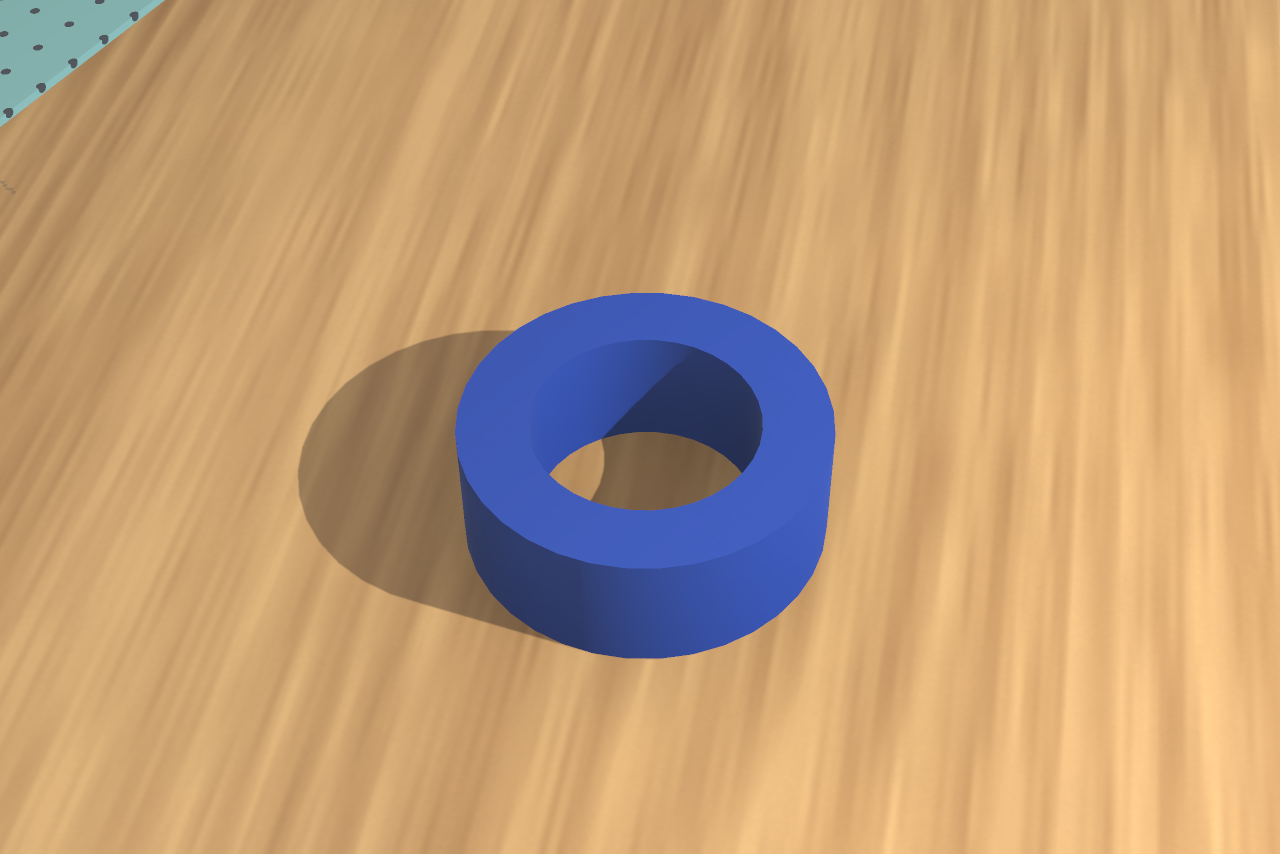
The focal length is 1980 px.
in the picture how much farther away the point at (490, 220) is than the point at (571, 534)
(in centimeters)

7.2 centimeters

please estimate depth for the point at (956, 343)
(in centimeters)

30.7 centimeters

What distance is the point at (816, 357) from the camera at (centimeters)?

30.5 centimeters

